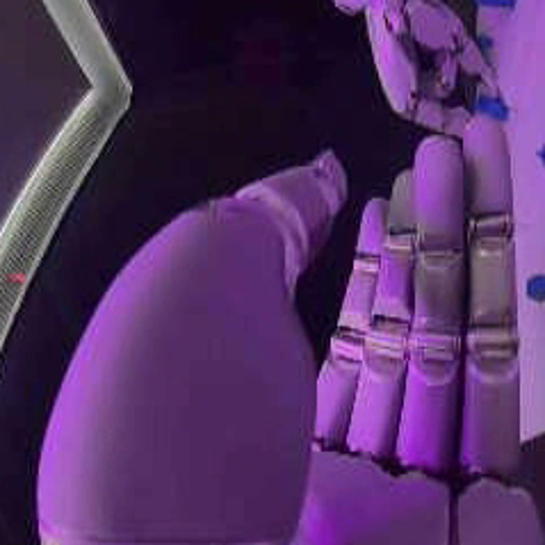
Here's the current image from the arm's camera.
> Which would the camera see as farther away: pixel <518, 3> or pixel <507, 117>?
pixel <507, 117>
> When you look at this picture and think about how far things are from the camera, which would you say is nearer, pixel <532, 313> or pixel <7, 288>?
pixel <532, 313>
> Tell me the distance between the camera and pixel <523, 140>.
0.215m
> Now find how far pixel <537, 192> is from pixel <532, 313>.
0.083m
> What's the length of the vector from pixel <507, 117> to pixel <541, 192>?
0.096m
> At what distance from the camera does pixel <541, 192> appear?
0.188m
